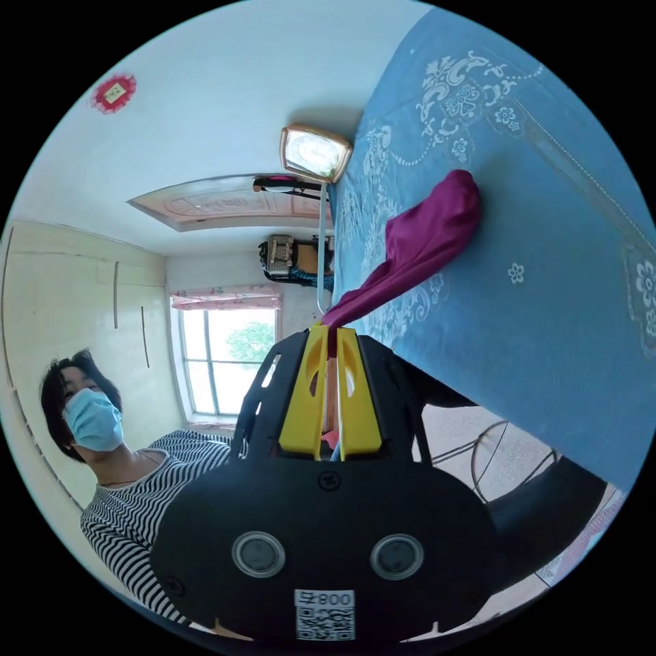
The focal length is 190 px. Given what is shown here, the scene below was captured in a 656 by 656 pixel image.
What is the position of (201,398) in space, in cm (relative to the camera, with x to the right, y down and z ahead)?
(-427.7, 209.9, 529.5)

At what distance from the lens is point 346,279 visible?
4.433 ft

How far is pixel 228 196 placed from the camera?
1965 mm

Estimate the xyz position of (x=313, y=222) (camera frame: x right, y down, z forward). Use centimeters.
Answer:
(-32.1, -204.0, 311.8)

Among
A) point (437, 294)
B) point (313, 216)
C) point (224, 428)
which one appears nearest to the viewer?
point (437, 294)

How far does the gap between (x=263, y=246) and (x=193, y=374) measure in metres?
4.533

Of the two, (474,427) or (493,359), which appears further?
(474,427)

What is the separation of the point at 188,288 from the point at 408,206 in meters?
5.655

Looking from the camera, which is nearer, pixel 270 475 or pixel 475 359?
pixel 270 475

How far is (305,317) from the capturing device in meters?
5.030

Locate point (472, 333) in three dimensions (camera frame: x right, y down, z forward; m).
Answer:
(0.306, -0.003, 0.347)

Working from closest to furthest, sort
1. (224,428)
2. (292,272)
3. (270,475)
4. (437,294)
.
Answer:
1. (270,475)
2. (437,294)
3. (292,272)
4. (224,428)

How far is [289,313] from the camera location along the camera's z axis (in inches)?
195.02

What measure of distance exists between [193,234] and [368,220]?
12.501 feet

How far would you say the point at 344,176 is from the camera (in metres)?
1.261

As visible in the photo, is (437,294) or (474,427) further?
(474,427)

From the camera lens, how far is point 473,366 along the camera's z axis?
0.340 metres

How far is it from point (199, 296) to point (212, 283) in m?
0.507

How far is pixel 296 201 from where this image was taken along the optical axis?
233.4cm

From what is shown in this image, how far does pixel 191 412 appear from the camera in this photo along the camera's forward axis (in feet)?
16.755

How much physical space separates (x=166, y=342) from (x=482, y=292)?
6.485m

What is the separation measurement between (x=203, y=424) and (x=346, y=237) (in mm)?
6471

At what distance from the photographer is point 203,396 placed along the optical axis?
5.291m
